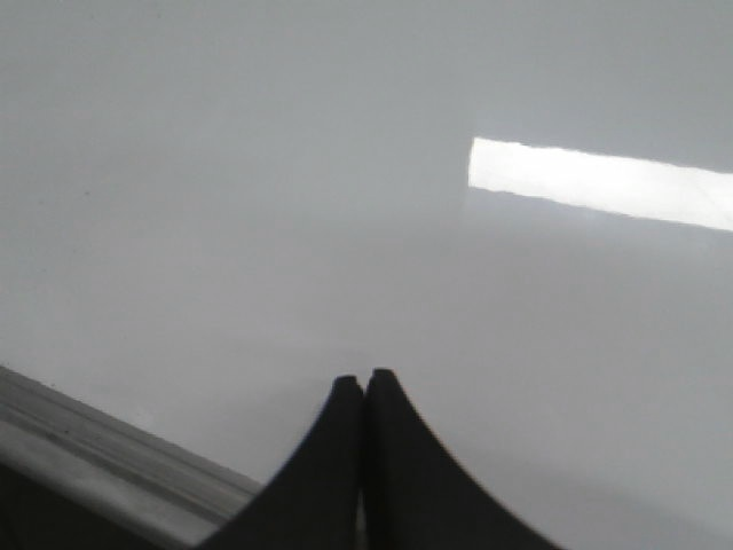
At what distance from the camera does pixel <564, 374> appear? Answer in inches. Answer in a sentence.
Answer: Pixel <564, 374> is at a depth of 5.5 inches.
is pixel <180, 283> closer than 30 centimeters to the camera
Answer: Yes.
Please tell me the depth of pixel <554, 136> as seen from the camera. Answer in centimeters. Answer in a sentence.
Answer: The distance from the camera to pixel <554, 136> is 15.9 centimeters.
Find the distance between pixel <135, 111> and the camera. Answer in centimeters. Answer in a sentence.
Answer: In this image, the depth of pixel <135, 111> is roughly 18.8 centimeters.
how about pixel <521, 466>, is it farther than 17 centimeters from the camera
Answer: No.
